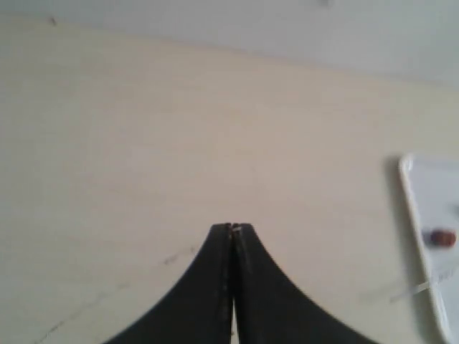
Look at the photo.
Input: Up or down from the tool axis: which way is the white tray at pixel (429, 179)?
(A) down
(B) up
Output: A
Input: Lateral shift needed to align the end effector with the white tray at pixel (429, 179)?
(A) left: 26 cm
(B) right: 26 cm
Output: B
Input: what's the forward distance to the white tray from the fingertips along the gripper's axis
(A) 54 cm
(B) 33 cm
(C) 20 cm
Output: B
